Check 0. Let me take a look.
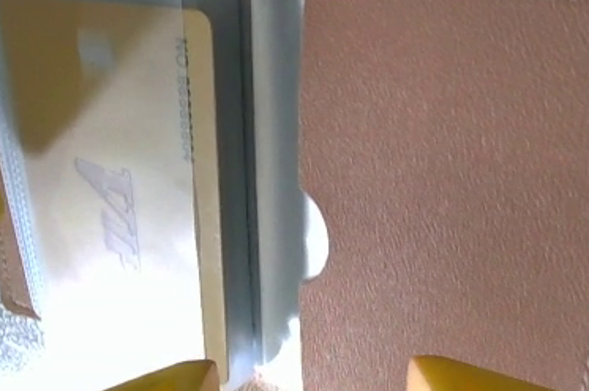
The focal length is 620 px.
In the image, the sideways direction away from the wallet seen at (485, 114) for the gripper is left.
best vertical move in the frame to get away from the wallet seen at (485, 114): down
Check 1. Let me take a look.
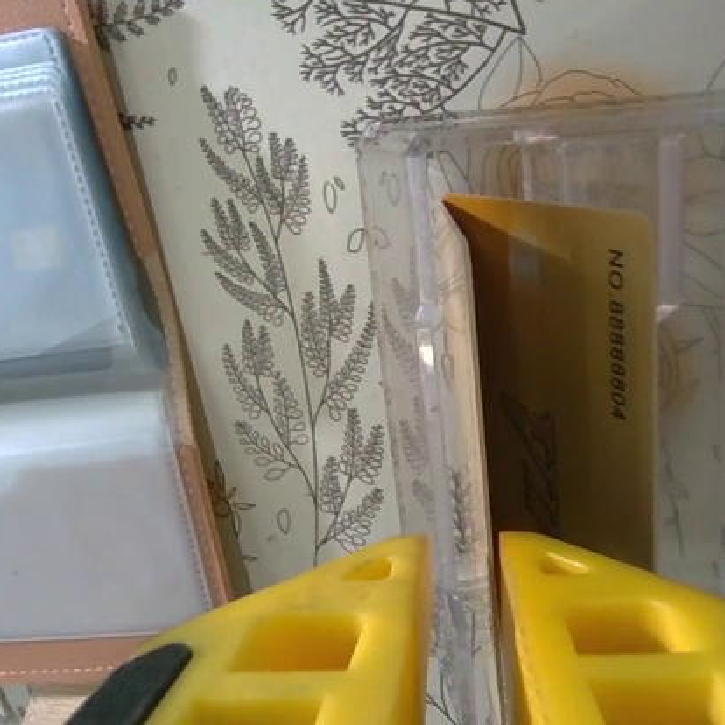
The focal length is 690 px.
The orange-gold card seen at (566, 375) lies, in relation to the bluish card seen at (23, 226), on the right side of it in the image.
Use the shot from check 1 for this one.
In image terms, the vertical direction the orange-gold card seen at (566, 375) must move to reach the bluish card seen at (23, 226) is up.
